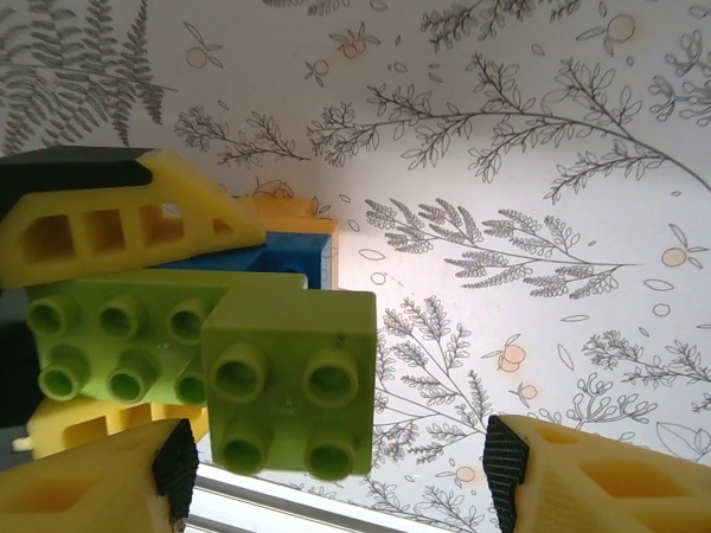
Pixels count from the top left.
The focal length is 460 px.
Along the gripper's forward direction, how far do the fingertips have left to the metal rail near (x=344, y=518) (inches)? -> Approx. 3.9 in.
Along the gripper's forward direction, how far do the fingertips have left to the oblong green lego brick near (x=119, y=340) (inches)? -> Approx. 0.7 in.
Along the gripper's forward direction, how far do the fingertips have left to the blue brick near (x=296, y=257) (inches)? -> Approx. 1.7 in.
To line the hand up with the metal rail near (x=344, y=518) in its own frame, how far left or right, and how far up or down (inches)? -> Aligning the claw with the metal rail near (x=344, y=518) in the gripper frame takes 0.2 in to the right and 6.3 in down.
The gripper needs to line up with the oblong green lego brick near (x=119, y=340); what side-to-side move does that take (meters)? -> About 0.051 m to the left.
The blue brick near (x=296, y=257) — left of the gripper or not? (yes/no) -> Yes.
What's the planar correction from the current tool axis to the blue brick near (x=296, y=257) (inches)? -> Move the gripper 0.4 in to the left and 0.8 in up.
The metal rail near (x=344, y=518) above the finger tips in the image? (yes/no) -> No.
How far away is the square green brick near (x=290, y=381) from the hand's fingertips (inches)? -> Distance is 0.8 in.
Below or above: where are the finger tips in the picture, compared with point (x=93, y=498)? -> In the picture, the finger tips are above point (x=93, y=498).
